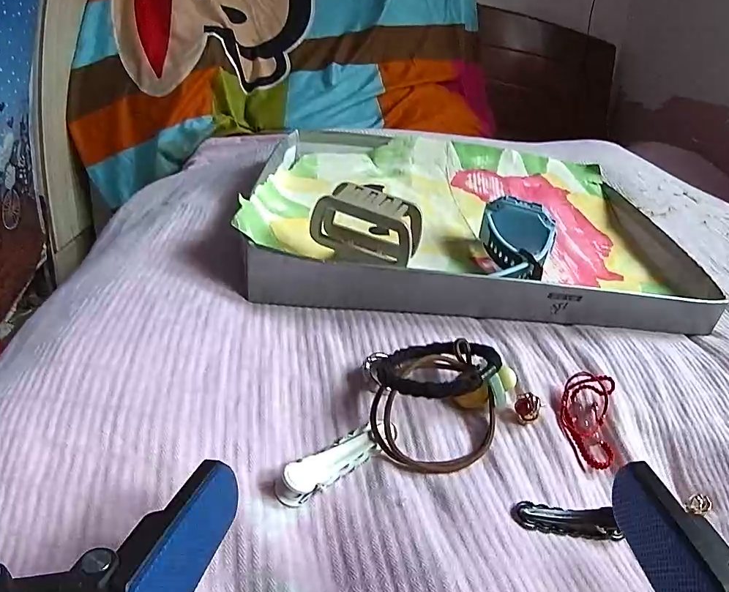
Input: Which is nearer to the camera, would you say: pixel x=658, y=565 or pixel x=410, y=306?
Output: pixel x=658, y=565
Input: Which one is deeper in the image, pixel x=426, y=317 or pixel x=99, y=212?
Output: pixel x=99, y=212
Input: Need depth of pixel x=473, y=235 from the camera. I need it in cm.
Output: 35
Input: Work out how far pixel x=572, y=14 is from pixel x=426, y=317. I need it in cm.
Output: 181
